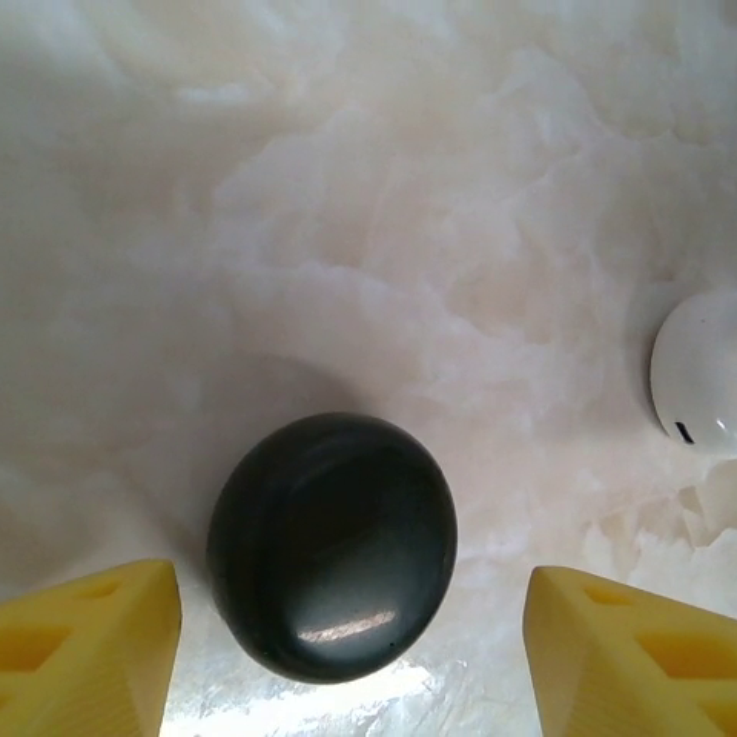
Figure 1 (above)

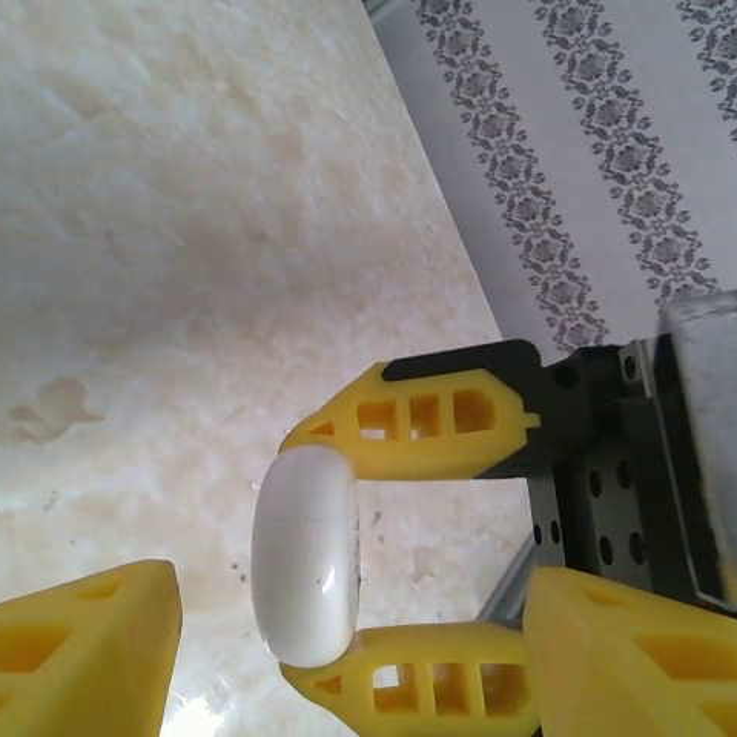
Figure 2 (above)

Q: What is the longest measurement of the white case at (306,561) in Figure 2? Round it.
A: 5 centimetres, roughly.
